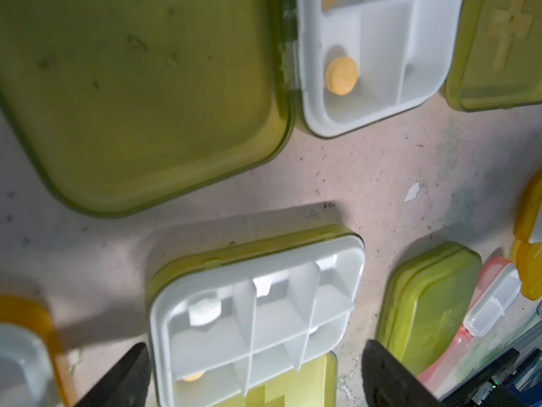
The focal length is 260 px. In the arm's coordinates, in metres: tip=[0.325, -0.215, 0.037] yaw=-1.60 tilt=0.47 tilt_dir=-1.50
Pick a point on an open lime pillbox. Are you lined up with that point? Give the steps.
Open lime pillbox: at (253, 310)
Spot straight below the gripper: (245, 326)
Error right in the image ~ 0.003 m
Error up in the image ~ 0.007 m
Image right, in the arm's axes = (cos(yaw), sin(yaw)) = (cos(-1.60), sin(-1.60)) = (-0.029, -1.000)
Image up, in the arm's axes = (-sin(yaw), cos(yaw)) = (1.000, -0.029)
Move = error right * image right + error up * image up = 0.003 * (-0.029, -1.000) + 0.007 * (1.000, -0.029) = (0.007, -0.003) m
New position = tip + move = (0.325, -0.215) + (0.007, -0.003) = (0.332, -0.218) m
Distance to move = sqrt(0.007**2 + (-0.003)**2) = 0.008 m
Lined up (within 0.02 m)? 0.008 < 0.02, so yes
